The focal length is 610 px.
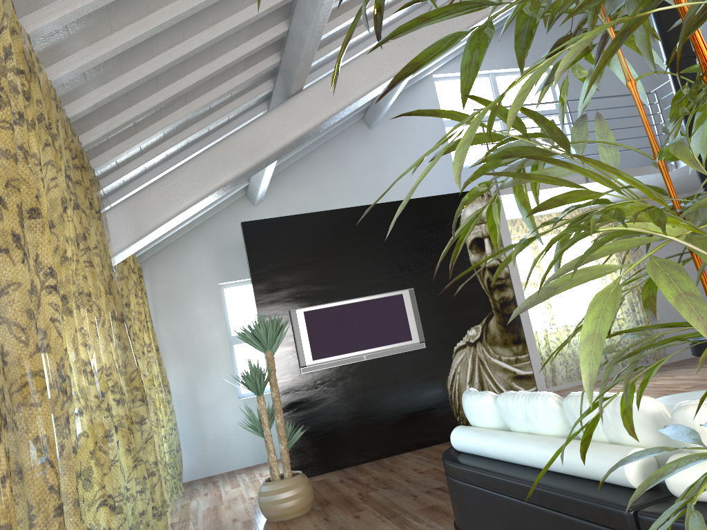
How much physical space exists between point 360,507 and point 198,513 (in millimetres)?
1716

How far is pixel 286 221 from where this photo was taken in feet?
20.8

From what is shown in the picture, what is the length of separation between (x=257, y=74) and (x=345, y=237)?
228cm

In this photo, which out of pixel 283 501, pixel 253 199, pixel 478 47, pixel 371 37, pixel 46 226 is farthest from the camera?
pixel 46 226

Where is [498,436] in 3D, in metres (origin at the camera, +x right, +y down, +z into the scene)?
(0.62, 0.73, 2.62)

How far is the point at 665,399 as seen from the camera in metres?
4.16

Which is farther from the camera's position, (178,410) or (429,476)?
(178,410)

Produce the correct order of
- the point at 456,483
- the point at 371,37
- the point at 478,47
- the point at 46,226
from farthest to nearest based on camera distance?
the point at 46,226 → the point at 371,37 → the point at 456,483 → the point at 478,47

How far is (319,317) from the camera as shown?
20.3ft

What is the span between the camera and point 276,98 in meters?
5.16

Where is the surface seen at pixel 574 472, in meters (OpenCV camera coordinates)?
(0.77, 0.72, 2.13)

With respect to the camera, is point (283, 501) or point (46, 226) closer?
point (283, 501)

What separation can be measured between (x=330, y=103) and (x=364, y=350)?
8.37 ft

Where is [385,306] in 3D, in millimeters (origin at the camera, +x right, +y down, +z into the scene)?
(334, 428, 6375)

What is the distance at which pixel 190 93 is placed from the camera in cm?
428

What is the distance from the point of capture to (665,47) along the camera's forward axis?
5327 mm

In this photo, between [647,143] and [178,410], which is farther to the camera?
[647,143]

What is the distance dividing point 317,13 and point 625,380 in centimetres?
353

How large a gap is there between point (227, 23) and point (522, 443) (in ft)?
9.42

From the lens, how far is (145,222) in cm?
442

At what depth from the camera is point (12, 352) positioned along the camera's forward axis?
9086mm

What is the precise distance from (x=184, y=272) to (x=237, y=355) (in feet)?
4.03

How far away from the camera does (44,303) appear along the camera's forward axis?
10.3 meters
